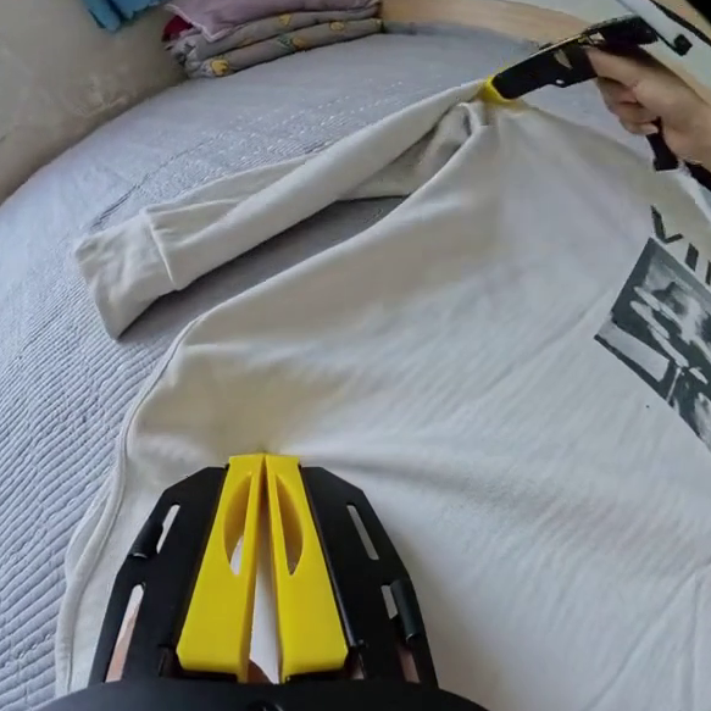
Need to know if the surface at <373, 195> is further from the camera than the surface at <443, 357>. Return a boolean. True
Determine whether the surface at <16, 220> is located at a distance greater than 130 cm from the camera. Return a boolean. False
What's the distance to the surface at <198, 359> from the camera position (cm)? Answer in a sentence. It's 17 cm away.
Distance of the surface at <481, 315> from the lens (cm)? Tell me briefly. 19 cm or so.
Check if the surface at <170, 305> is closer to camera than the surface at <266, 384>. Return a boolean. False
